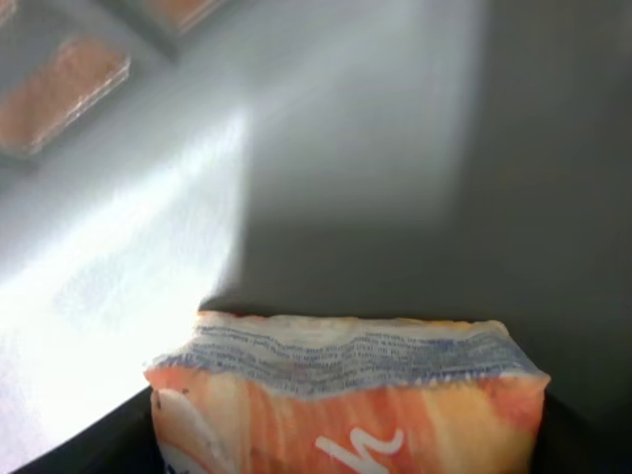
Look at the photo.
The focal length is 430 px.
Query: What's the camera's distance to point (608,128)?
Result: About 8.5 centimetres.
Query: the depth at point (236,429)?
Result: About 6.4 centimetres.
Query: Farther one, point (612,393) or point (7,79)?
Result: Point (612,393).
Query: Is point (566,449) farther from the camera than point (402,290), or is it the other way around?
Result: Point (402,290).
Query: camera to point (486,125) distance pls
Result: About 8.8 centimetres.
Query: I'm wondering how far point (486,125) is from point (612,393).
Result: About 6.6 centimetres.
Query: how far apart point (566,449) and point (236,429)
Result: About 4.9 centimetres.
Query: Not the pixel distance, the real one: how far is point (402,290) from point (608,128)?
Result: About 5.5 centimetres.
